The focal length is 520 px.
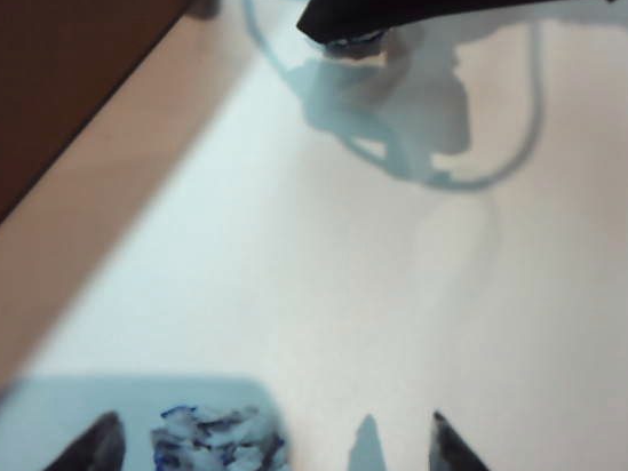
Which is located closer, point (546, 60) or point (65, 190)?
point (65, 190)

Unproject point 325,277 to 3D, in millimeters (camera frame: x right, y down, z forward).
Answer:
(3, 13, 158)

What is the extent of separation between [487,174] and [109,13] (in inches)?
5.10

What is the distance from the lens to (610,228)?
0.577ft

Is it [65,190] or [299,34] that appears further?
[299,34]

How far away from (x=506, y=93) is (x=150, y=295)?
14.4 centimetres

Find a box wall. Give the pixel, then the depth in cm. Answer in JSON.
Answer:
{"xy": [53, 77], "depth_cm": 14.3}

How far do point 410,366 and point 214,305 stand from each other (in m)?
0.06

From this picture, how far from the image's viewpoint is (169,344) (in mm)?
145

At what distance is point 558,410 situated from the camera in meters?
0.15

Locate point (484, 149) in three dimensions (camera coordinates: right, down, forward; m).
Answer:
(0.060, -0.031, 0.182)

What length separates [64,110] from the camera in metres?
0.15

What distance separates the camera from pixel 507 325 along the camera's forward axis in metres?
0.16

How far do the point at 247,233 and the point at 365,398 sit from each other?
59mm

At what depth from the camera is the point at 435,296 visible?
16.0cm

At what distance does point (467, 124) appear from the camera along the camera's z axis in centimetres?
18.5

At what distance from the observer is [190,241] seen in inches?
6.18

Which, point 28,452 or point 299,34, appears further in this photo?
point 299,34
